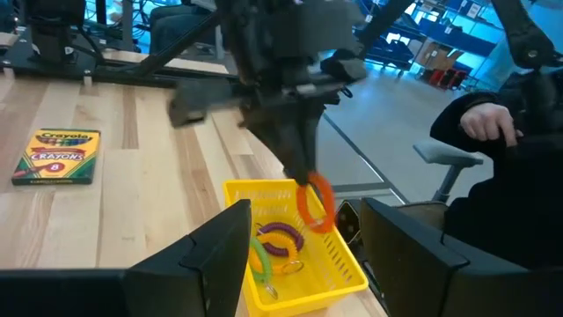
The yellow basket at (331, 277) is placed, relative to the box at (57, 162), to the right in this shot.
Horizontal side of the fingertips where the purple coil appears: left
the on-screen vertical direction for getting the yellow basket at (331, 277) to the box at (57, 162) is up
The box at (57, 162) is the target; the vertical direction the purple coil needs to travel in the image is up.
